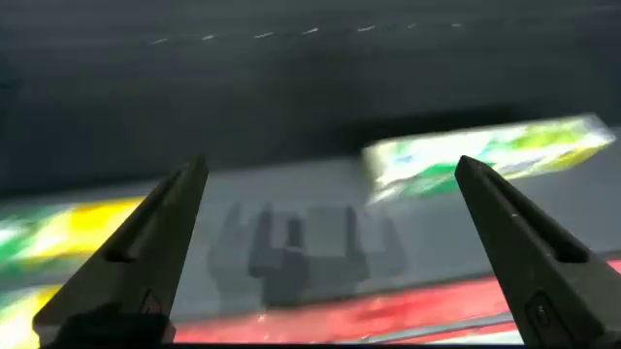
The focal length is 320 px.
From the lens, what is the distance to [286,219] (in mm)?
281

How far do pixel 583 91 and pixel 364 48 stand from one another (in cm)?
26.6

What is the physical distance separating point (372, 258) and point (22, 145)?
0.362m

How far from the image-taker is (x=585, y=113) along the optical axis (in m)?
0.355

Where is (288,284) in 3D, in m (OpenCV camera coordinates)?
(-0.017, 0.082, 0.252)

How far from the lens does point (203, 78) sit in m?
0.363

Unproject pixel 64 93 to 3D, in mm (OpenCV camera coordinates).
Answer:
(-265, -96, 337)

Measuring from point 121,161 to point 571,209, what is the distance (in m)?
0.428

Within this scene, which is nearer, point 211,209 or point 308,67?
point 211,209

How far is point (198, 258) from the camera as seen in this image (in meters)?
0.260

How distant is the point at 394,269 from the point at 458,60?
285 mm

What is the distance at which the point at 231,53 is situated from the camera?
1.143 ft

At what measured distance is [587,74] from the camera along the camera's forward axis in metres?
0.386

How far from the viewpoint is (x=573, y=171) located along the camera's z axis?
0.307m

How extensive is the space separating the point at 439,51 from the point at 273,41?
20.5 cm

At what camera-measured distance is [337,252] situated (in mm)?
266

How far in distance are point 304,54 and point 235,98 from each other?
0.094 m

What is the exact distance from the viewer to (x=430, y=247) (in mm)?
268

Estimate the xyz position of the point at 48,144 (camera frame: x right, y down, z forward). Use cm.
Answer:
(-26.7, -3.8, 31.9)

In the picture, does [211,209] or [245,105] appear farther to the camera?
[245,105]
